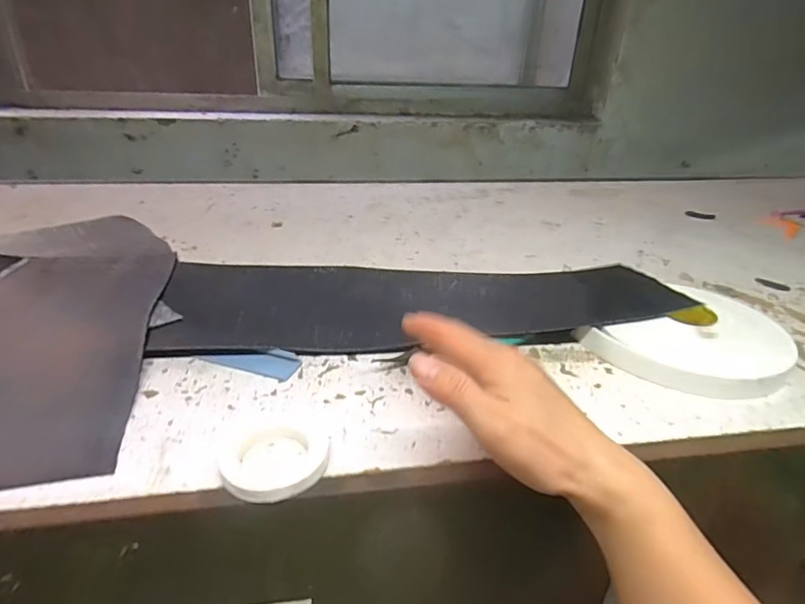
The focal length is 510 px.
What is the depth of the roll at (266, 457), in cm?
29.8
